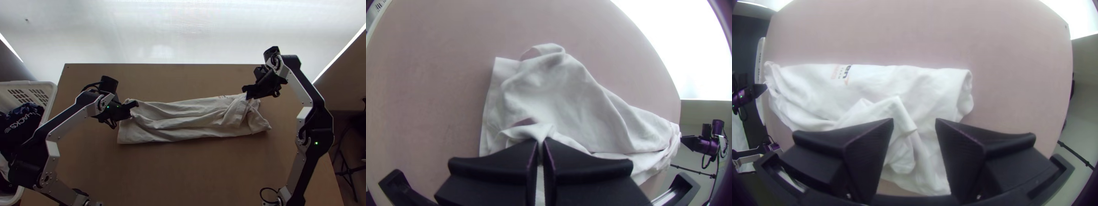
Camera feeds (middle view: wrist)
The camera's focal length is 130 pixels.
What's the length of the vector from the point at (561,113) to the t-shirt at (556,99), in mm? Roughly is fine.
about 16 millimeters
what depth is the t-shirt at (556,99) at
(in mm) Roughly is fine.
about 140 millimeters
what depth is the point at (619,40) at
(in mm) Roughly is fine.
about 204 millimeters
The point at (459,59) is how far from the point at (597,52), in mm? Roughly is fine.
about 194 millimeters
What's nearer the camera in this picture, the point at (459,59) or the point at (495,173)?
the point at (495,173)
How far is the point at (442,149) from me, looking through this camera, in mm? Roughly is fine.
about 118 millimeters
